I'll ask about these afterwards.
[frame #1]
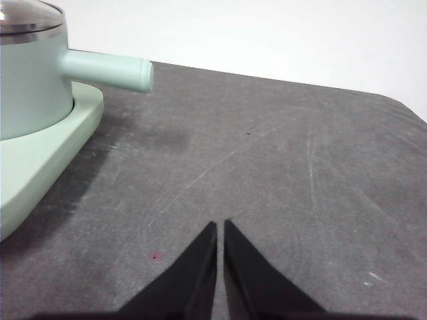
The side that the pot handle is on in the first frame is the left.
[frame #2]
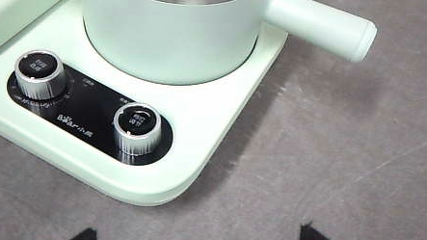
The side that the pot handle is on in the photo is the right.
